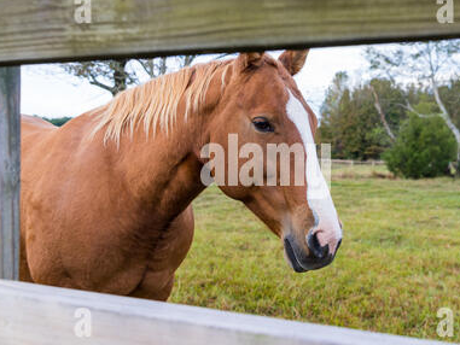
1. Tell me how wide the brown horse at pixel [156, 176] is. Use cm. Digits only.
57.4
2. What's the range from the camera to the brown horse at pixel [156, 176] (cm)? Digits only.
128.8
